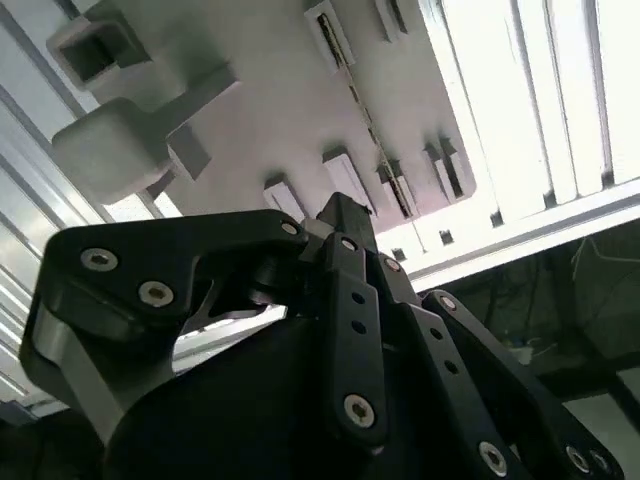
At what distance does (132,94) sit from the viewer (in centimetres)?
25.7

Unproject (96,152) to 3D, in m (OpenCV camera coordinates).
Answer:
(-0.075, -0.028, 0.132)

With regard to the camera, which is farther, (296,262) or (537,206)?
(537,206)

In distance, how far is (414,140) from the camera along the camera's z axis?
0.27 metres

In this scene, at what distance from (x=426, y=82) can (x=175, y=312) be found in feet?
0.75

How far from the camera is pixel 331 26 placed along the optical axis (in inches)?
8.42

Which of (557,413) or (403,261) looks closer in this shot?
(557,413)

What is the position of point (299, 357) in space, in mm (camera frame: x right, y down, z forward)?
(-4, 25, 81)

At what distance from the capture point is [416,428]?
0.07 meters

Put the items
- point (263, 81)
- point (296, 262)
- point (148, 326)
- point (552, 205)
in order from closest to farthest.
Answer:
point (148, 326) < point (296, 262) < point (263, 81) < point (552, 205)

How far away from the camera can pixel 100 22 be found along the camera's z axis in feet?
0.69

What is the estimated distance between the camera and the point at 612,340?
142.8cm

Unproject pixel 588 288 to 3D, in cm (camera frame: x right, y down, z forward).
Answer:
(90.9, 17.3, 132.0)

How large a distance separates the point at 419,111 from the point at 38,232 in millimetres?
316

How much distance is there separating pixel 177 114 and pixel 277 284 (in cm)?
9.5

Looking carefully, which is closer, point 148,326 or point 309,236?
point 148,326

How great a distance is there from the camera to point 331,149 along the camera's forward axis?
27.1 centimetres

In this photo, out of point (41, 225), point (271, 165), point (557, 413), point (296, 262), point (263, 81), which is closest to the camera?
point (557, 413)

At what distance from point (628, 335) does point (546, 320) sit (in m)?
0.32

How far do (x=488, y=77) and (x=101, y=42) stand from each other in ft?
0.78

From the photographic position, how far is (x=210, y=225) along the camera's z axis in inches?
3.91

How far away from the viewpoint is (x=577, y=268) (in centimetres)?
128.2

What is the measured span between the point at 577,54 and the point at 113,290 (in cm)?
28.9
